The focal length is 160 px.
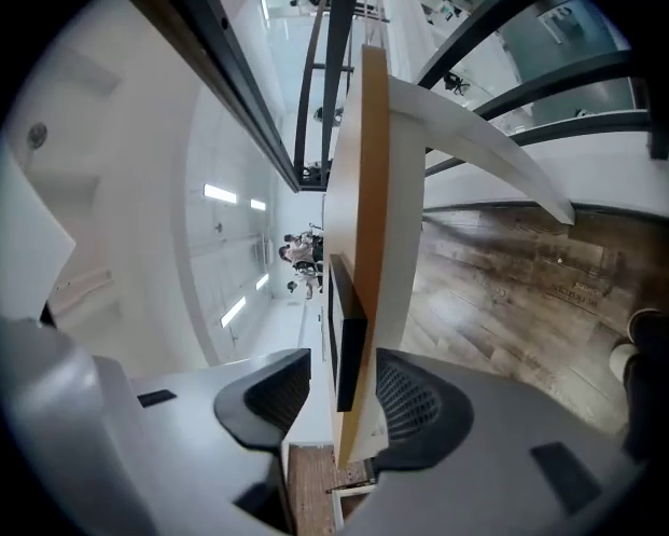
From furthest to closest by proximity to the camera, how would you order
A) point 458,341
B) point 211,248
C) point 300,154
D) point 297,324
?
1. point 297,324
2. point 211,248
3. point 300,154
4. point 458,341

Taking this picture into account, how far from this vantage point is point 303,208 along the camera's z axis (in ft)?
18.623

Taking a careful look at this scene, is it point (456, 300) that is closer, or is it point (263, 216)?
point (456, 300)

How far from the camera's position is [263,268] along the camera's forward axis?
20.590 ft

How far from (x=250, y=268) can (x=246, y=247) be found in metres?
0.783

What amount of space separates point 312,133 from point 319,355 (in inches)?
261.20

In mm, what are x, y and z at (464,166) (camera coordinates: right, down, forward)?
(713, -561, 660)

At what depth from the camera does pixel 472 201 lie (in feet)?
2.129

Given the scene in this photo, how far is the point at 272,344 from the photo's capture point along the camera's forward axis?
4.195 metres

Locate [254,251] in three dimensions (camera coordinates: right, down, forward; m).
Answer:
(-3.087, -0.626, 5.947)

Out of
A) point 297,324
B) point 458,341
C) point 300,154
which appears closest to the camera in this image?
point 458,341

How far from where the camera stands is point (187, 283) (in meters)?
1.368

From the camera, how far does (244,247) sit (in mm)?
5141

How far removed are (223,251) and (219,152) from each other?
104.88 inches

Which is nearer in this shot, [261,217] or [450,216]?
[450,216]

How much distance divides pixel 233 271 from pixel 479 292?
532.8 centimetres

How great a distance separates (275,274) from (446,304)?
6.411 meters

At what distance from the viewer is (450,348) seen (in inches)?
28.79

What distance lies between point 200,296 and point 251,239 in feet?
10.469

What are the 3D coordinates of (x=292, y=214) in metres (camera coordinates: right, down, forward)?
(-1.544, -1.976, 5.722)

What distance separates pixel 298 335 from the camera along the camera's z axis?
4656 millimetres

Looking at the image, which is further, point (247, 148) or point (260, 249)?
point (260, 249)

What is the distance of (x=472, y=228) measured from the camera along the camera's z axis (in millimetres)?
657
